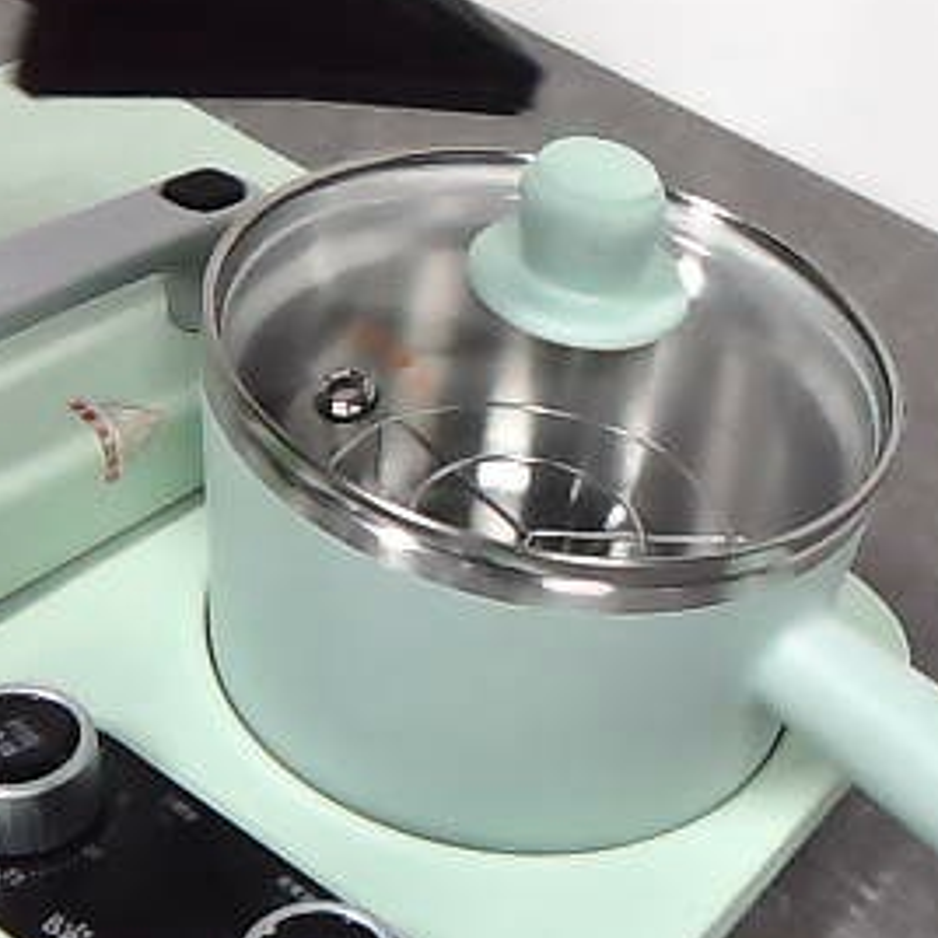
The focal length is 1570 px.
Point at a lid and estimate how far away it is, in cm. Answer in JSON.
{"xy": [540, 302], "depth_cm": 33.7}
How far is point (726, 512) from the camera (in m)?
0.41
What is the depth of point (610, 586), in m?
0.31
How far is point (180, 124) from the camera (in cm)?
49.3
